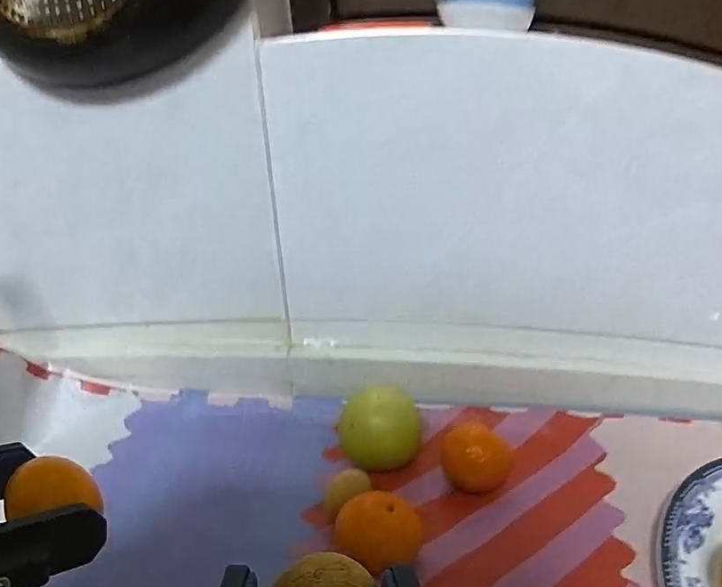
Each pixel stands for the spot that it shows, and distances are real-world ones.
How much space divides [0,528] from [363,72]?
0.917 feet

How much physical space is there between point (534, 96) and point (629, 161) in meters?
0.066

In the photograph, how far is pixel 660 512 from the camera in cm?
26.1

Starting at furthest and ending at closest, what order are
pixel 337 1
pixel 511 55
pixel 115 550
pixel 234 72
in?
pixel 337 1
pixel 234 72
pixel 511 55
pixel 115 550

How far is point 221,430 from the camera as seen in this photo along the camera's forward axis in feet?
1.122

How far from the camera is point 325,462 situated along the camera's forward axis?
12.34 inches

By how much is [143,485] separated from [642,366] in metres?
0.329

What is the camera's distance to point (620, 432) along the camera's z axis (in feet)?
1.048

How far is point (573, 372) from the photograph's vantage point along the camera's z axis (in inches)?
12.98

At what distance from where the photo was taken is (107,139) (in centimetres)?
32.8

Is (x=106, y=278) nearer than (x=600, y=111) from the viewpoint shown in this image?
No

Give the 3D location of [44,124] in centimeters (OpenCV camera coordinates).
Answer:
(-21.2, -13.2, 32.6)

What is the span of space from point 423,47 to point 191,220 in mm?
179

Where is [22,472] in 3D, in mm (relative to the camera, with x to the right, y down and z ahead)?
(-98, 47, 130)

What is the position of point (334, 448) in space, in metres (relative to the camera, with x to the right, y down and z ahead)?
(-0.016, 0.095, 0.326)

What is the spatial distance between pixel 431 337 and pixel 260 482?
14.2 cm

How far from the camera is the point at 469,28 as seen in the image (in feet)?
0.932

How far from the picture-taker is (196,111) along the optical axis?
31.5cm

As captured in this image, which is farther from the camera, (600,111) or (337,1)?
(337,1)

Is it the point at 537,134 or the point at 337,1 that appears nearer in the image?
the point at 537,134

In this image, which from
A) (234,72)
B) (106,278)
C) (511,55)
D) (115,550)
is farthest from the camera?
(106,278)

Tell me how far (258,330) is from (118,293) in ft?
0.360

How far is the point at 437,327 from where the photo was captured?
35.1 cm
